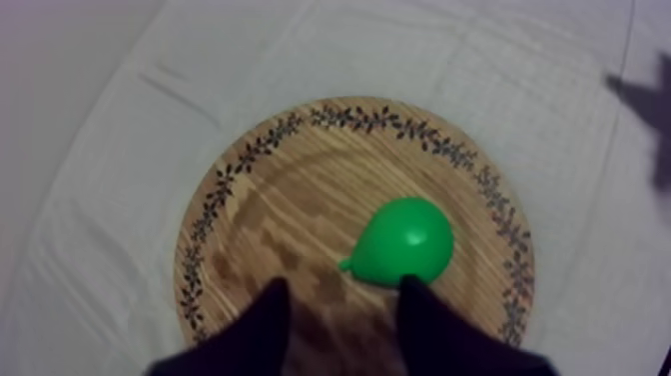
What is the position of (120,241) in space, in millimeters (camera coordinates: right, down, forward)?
(-261, 61, 414)

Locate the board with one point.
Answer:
(289, 190)

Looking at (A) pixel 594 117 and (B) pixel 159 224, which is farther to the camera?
(B) pixel 159 224

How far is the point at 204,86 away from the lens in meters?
0.420

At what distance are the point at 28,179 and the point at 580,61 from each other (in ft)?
2.073

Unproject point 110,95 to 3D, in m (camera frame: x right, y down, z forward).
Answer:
(-0.279, -0.119, 0.411)

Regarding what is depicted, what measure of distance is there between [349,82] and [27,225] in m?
0.428

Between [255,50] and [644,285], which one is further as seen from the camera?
[255,50]

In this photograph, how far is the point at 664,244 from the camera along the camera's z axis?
262mm

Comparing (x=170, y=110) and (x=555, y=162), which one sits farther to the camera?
(x=170, y=110)

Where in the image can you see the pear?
(404,244)

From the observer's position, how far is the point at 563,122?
0.313m

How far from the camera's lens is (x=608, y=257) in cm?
27.6

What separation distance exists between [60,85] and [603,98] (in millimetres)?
588

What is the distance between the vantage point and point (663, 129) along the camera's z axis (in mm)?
282

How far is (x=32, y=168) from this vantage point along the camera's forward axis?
0.357 m

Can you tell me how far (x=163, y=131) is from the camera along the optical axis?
42.3 cm

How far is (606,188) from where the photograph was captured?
0.948 ft

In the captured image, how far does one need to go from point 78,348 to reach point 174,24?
1.476 feet
